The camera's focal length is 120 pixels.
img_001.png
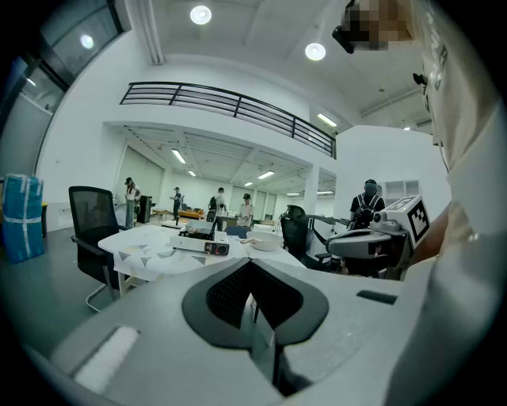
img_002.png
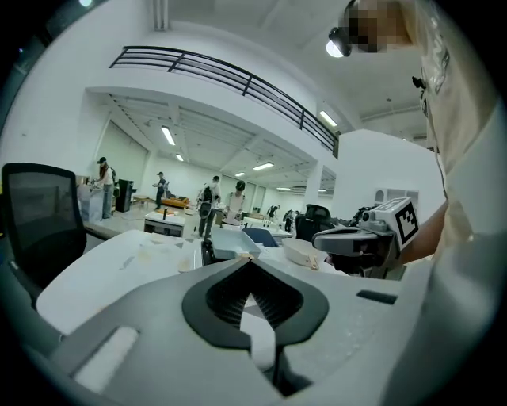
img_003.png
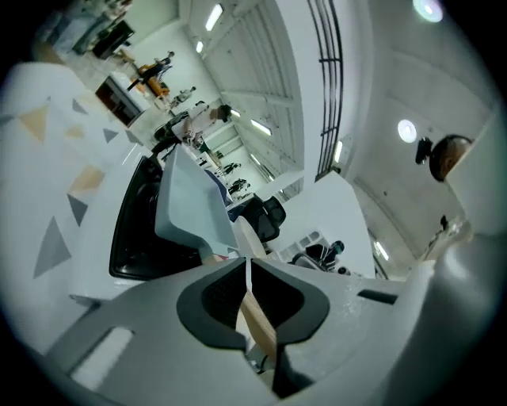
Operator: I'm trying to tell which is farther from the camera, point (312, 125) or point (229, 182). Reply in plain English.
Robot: The more distant is point (229, 182).
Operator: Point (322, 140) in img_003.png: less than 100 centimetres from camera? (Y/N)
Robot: N.
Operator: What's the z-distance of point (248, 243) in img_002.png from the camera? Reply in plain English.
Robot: Point (248, 243) in img_002.png sits about 46 centimetres away.
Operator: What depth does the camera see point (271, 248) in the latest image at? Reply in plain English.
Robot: I'd estimate 297 centimetres.
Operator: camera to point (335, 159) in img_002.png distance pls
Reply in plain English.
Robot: Its depth is about 295 centimetres.
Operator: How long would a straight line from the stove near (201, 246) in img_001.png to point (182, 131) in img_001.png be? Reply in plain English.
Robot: About 298 centimetres apart.
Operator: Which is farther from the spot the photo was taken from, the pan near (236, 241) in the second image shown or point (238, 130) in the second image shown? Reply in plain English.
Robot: I'd go with point (238, 130) in the second image shown.
